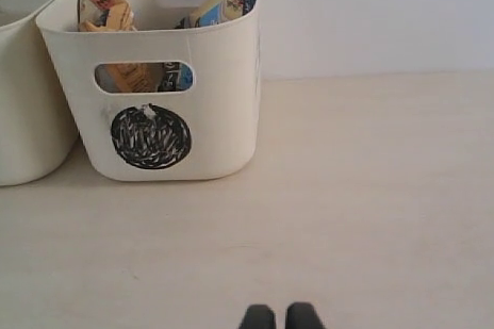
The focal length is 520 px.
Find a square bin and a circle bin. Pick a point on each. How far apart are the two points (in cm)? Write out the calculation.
Square bin: pixel (10, 124), depth ≈ 45.1 cm
Circle bin: pixel (215, 113), depth ≈ 43.8 cm
Offset in the image plane ≈ 17.6 cm
Depth offset = 45.1 − 43.8 = 1.3 cm
Straight-line distance = √(offset in the image plane² + depth offset²) = √(17.6² + 1.3²) = 17.6 cm
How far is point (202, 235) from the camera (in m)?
0.42
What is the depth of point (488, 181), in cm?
46.4
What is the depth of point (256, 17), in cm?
43.2
